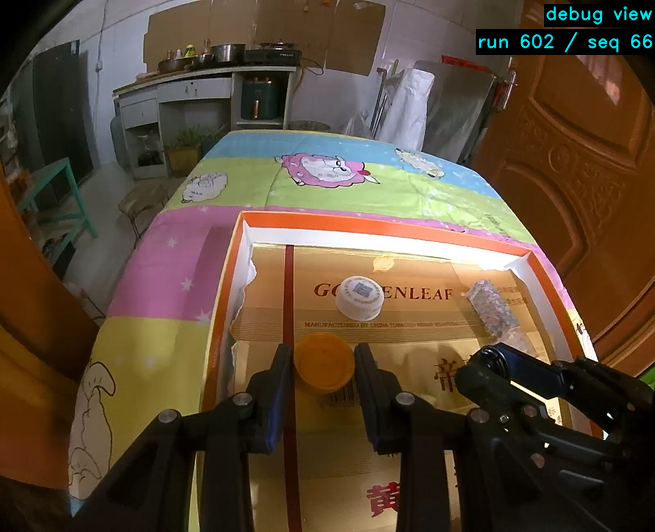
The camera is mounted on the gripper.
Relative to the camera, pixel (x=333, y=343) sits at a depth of 0.12 m.
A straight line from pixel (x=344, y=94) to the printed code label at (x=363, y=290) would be 1.90 m long.
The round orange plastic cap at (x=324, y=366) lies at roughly 0.12 m from the camera.
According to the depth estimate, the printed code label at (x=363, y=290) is 0.16 m from the camera.
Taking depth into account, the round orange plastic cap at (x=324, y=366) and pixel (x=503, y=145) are 1.01 m apart.
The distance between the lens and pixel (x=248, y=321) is 0.15 m.
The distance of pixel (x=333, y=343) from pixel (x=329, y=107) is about 1.92 m.
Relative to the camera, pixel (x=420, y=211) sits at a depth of 0.27 m.
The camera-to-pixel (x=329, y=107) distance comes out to 1.50 m.
